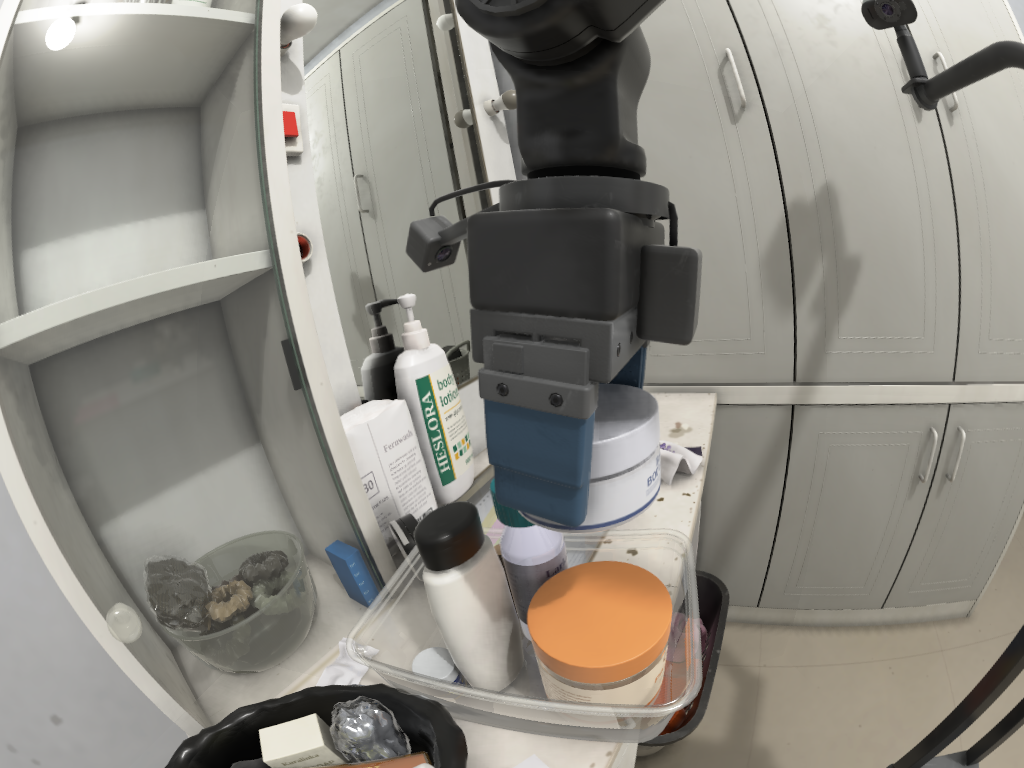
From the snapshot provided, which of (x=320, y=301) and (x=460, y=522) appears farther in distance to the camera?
(x=320, y=301)

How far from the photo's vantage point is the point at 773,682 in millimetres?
691

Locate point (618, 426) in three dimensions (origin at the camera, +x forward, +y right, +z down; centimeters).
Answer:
(15.9, 4.3, 1.7)

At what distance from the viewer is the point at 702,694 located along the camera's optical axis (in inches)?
21.81

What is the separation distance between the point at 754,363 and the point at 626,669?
2.394ft

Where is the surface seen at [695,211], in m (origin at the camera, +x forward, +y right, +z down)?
(0.692, 0.366, -0.344)

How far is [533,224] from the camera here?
0.383ft

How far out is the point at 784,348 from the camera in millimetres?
685

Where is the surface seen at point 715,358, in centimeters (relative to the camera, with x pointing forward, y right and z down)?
(77.0, 42.9, -5.4)

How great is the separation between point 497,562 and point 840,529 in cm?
96.0

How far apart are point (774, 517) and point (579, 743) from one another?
2.746ft

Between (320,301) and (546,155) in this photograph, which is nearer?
(546,155)

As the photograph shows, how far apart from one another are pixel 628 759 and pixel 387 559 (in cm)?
40.5

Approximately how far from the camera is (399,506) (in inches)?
18.65

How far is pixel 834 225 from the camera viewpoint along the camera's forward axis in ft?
1.811

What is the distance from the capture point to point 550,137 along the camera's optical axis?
12.5 centimetres

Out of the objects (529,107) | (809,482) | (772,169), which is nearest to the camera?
(529,107)

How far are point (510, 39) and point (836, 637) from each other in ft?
4.632

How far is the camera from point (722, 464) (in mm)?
831

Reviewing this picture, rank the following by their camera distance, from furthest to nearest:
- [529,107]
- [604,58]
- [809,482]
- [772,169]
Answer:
1. [809,482]
2. [772,169]
3. [529,107]
4. [604,58]

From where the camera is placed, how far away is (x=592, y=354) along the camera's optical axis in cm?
12.2

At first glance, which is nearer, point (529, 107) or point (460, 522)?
point (529, 107)

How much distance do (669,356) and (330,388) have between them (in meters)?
0.703
